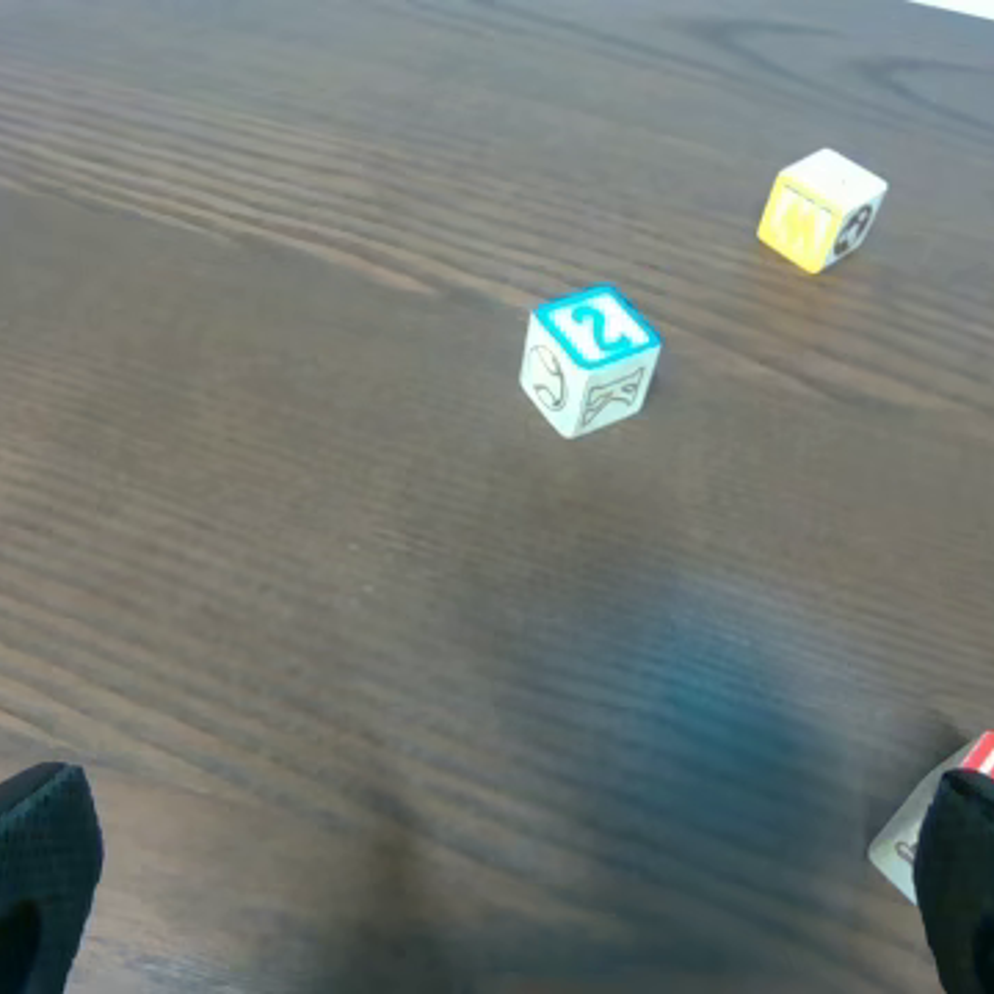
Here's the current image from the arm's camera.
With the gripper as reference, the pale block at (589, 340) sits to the right.
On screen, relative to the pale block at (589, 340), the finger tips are lower.
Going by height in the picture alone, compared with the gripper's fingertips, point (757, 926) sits lower.
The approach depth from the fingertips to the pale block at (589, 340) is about 183 mm.
